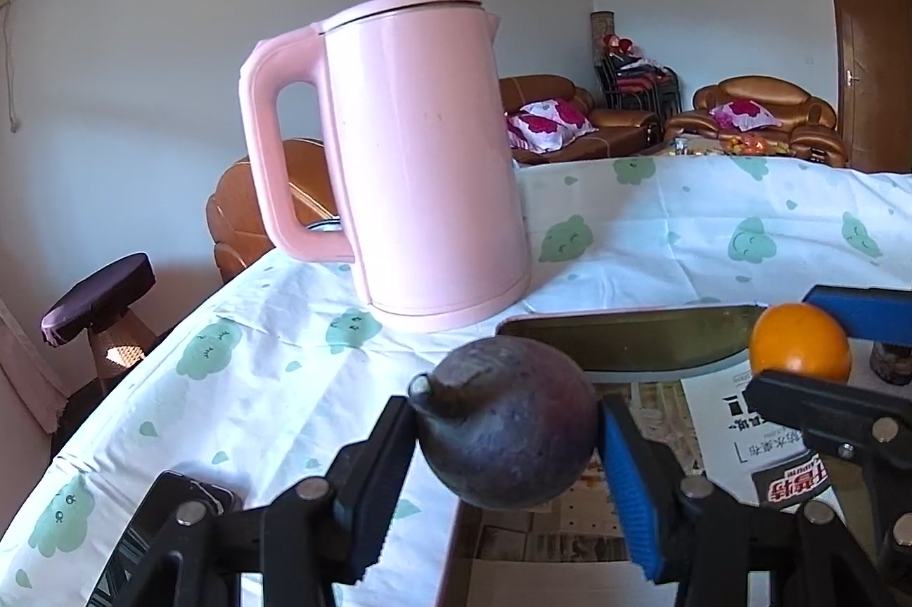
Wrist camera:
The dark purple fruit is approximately 4.8cm in width.
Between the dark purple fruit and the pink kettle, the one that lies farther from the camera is the pink kettle.
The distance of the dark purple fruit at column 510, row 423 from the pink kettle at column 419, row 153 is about 20.8cm.
